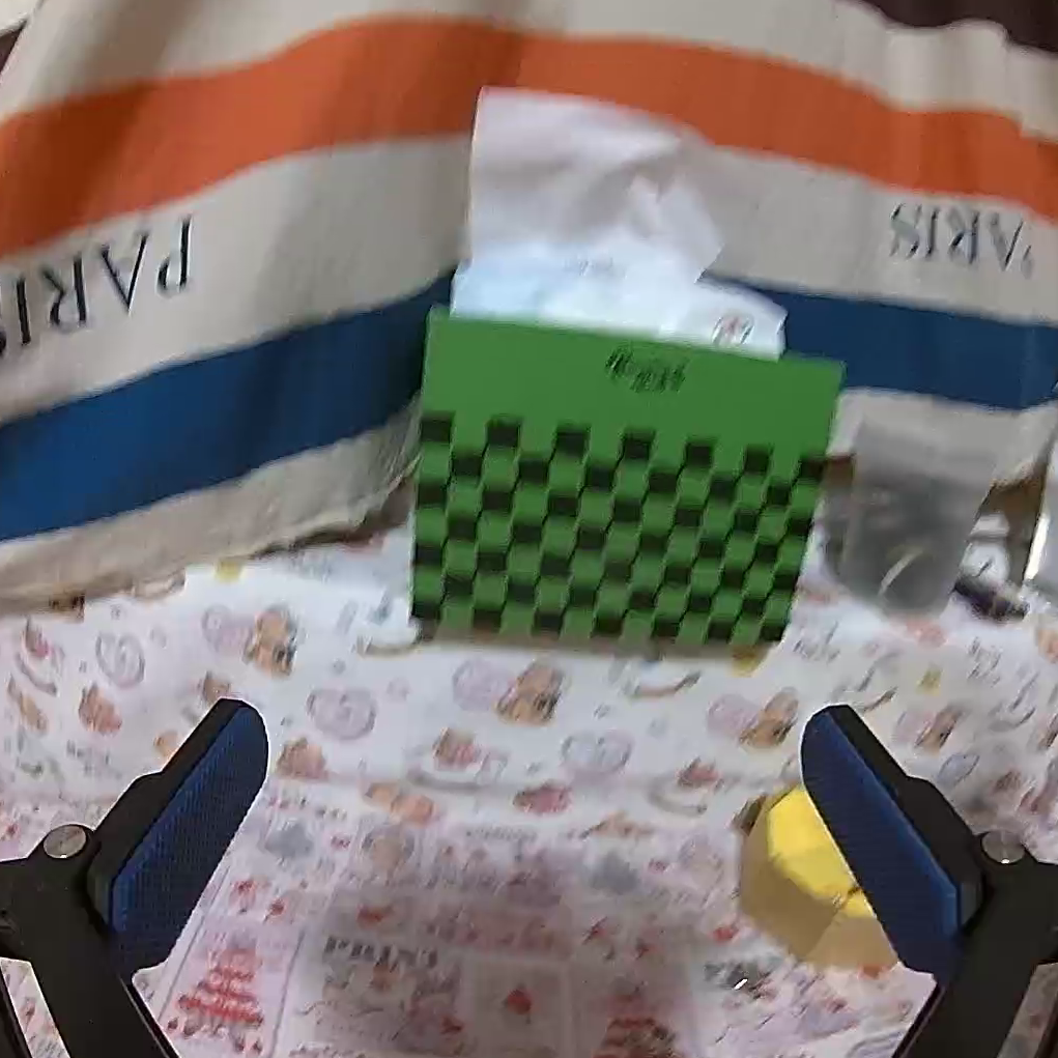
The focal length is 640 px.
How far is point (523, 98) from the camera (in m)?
0.249
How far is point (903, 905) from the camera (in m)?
0.064
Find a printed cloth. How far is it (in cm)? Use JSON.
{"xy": [92, 201], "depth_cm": 20.6}
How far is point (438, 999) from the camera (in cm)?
21.0
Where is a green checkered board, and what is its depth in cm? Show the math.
Location: (604, 487)
Edge pixels: (600, 637), (636, 340)
Size in the image = √((636 − 600)² + (637 − 340)²) = 299 px
Actual size ≈ 12.7 cm
Distance from the camera = focal length × actual size ÷ size in the image = 640 × 12.7 ÷ 299 = 27.2 cm
